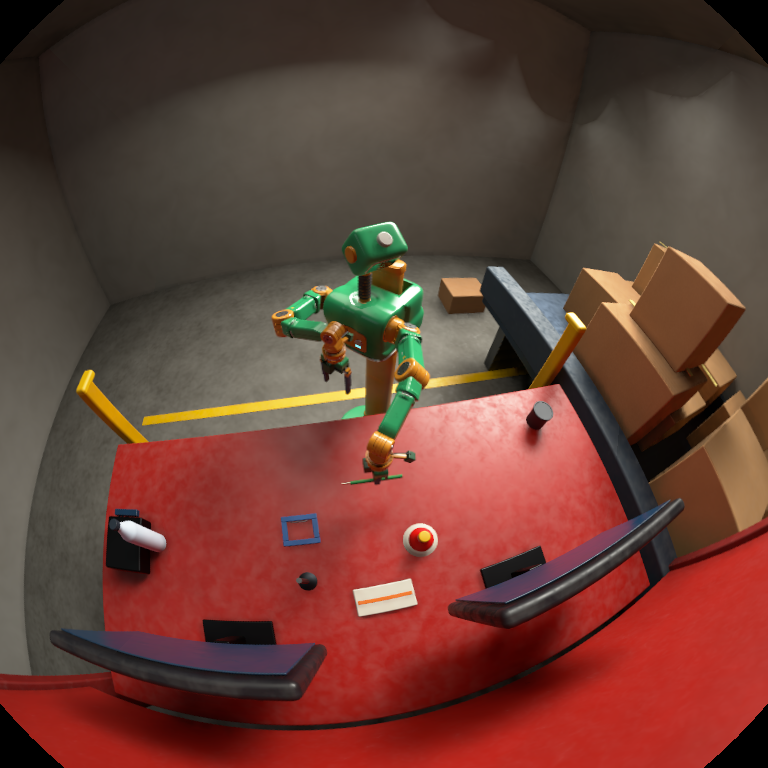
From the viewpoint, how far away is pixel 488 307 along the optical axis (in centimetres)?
211.3

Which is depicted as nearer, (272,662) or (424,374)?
(272,662)

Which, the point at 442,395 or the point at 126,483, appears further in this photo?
the point at 442,395

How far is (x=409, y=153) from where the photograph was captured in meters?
2.47

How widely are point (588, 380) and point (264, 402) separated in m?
2.06

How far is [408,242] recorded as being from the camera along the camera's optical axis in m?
3.35

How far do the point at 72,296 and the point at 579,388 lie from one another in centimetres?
467.4

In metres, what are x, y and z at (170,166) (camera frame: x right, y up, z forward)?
(-2.126, 2.165, 1.896)

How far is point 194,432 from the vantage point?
183.9 centimetres

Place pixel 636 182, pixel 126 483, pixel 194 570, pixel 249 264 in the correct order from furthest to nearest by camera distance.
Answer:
1. pixel 249 264
2. pixel 636 182
3. pixel 126 483
4. pixel 194 570

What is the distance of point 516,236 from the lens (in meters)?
3.49

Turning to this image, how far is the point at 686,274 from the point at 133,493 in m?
2.47

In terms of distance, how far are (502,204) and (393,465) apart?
3555 millimetres

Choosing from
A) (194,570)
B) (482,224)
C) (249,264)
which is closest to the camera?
(194,570)

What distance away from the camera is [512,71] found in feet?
5.57

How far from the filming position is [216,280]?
9.940ft

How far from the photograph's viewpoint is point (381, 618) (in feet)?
2.30

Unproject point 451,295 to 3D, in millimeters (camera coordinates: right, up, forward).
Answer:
(622, 816, 2648)

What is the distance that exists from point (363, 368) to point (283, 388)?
0.62 m

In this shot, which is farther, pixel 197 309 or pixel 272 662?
pixel 197 309

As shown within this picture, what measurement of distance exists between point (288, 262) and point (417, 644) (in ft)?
11.77

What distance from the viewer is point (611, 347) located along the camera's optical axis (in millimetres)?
1187

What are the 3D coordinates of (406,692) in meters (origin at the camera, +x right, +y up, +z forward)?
(0.065, -0.897, 0.543)
